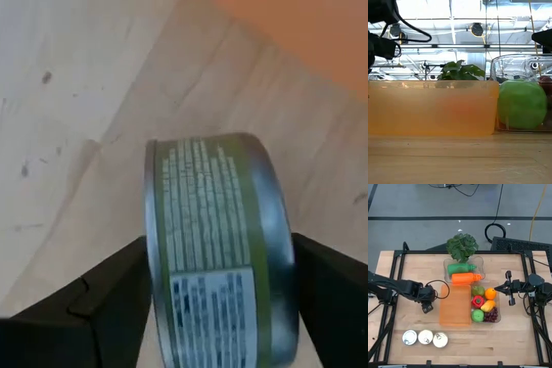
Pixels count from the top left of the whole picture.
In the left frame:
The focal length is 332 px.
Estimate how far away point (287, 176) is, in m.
0.159
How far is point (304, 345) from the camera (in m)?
0.169
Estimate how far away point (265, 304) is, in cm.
8.1
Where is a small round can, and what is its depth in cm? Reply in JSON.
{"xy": [215, 255], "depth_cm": 8.0}
